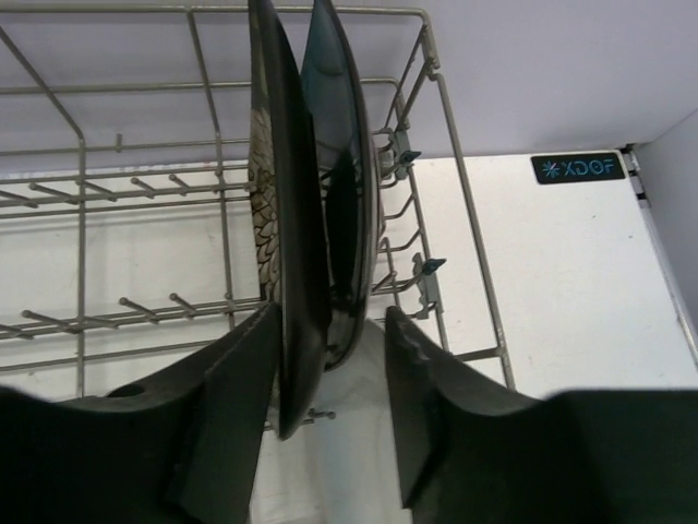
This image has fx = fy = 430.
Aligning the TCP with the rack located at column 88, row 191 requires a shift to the left.
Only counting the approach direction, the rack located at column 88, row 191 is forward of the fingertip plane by 19.9 cm.
